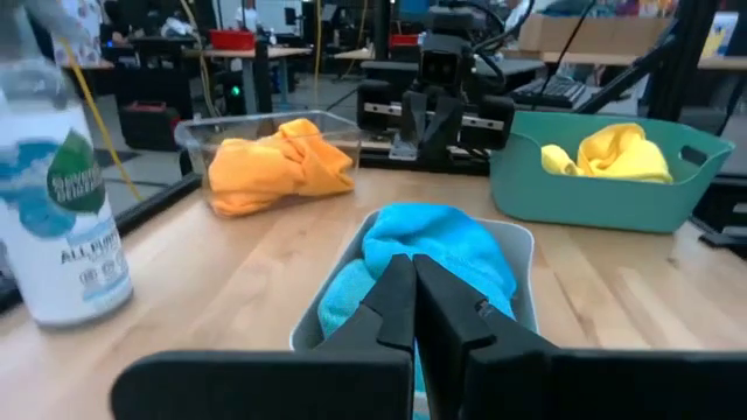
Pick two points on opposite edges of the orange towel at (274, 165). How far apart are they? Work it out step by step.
True size ≈ 18.5 cm
Opposite edges: (210, 180), (339, 151)
Size in the image = √((339 − 210)² + (180 − 151)²) = 132 px
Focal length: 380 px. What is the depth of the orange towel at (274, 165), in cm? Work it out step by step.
Depth = focal length × true size / size in the image = 380 × 18.5 / 132 = 53.3 cm
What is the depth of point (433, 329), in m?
0.079
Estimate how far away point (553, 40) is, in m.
2.022
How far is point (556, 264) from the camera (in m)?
0.419
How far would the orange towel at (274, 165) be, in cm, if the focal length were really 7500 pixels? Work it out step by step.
Depth = focal length × true size / size in the image = 7500 × 18.5 / 132 = 1051.1 cm
